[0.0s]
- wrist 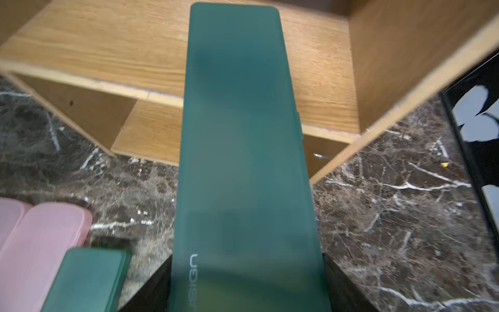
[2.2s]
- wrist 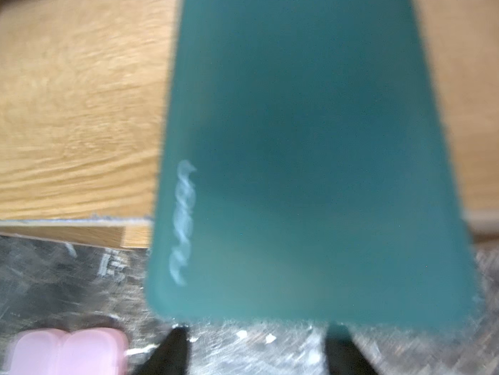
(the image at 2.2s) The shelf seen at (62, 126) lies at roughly 5.0 inches from the camera.
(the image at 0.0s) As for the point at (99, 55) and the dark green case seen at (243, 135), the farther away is the point at (99, 55).
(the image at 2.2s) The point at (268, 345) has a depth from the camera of 8.8 inches.
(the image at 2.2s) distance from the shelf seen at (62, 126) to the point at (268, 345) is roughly 9.0 inches
